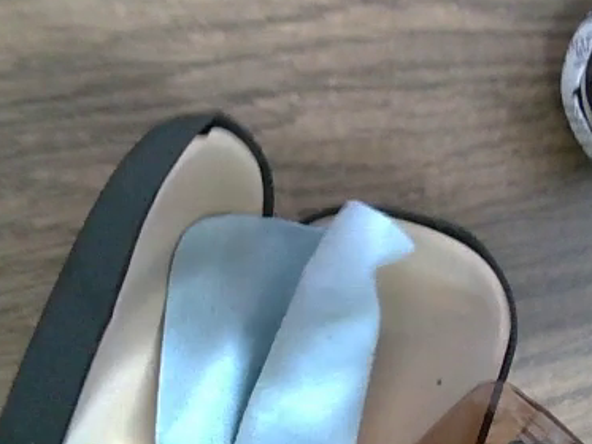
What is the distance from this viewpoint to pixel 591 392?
201 mm

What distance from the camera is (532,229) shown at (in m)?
0.190

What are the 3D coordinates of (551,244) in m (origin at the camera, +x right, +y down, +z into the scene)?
(0.080, 0.007, 0.193)

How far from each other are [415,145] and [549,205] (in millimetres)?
52

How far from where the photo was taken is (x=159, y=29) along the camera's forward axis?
0.491 feet

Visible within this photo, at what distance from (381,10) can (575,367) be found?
12.7 cm

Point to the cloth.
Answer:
(254,395)

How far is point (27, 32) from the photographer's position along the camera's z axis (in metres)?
0.139

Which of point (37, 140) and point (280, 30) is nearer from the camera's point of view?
point (37, 140)

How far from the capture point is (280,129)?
0.527 feet

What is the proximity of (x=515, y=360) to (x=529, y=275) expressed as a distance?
0.088ft

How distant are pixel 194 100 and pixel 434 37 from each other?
7.1 cm

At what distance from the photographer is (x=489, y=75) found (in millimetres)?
184

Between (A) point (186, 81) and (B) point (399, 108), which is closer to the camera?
(A) point (186, 81)

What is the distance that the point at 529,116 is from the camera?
18.9cm

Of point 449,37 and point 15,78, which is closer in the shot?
point 15,78

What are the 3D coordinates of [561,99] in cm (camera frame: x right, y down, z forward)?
(8.2, -3.8, 19.4)

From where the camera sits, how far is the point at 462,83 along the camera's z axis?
7.10 inches
